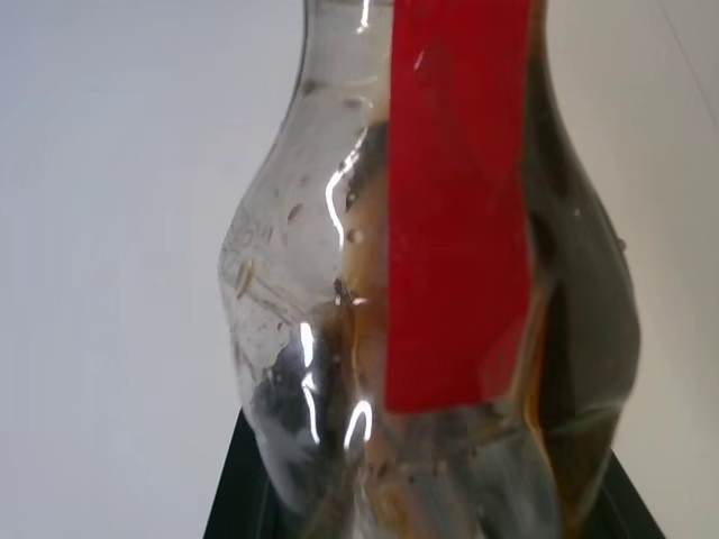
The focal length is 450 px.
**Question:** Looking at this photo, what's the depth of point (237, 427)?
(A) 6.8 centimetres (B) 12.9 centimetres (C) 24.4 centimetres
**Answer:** A

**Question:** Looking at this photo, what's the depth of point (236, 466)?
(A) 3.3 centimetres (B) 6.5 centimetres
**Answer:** B

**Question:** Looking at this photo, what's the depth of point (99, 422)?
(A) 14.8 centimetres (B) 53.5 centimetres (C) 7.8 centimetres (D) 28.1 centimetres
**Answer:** D

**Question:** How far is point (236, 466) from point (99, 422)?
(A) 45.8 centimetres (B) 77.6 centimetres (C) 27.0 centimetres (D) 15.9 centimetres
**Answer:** C

